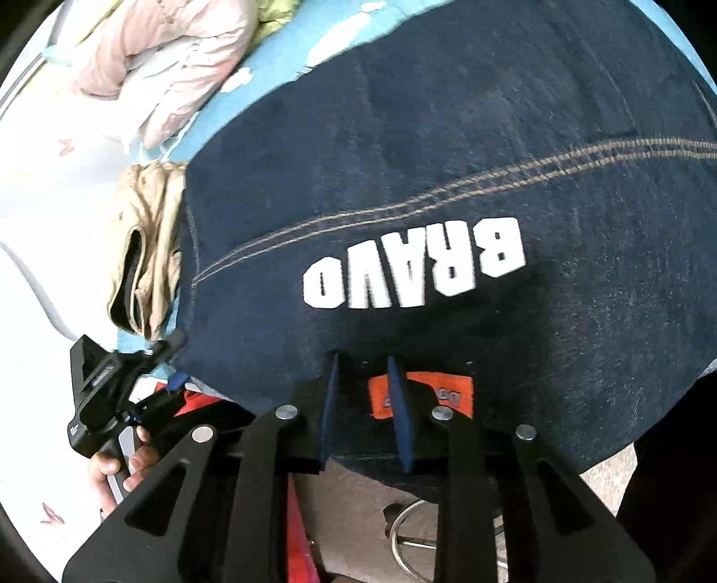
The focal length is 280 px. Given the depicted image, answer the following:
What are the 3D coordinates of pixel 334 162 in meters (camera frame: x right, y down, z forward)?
(-0.013, -0.073, 0.142)

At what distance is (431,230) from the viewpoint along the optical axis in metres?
0.110

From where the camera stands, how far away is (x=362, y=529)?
56.2 centimetres

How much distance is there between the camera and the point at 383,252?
4.71 inches

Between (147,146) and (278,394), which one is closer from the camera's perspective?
(278,394)

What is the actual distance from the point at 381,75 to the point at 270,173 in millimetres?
98

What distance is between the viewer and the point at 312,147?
0.501 feet

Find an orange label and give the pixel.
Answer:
(439, 383)

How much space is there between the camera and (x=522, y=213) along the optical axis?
9.1 cm

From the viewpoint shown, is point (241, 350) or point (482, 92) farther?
point (241, 350)

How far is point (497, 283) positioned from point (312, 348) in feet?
0.297

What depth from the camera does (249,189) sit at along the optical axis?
179 mm

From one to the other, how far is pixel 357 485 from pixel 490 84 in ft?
2.556

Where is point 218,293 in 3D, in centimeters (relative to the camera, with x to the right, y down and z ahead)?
(-10.5, 0.0, 19.1)

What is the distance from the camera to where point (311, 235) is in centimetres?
14.5

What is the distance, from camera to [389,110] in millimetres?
127

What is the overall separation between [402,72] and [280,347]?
0.577 feet

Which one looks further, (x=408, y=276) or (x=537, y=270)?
(x=408, y=276)
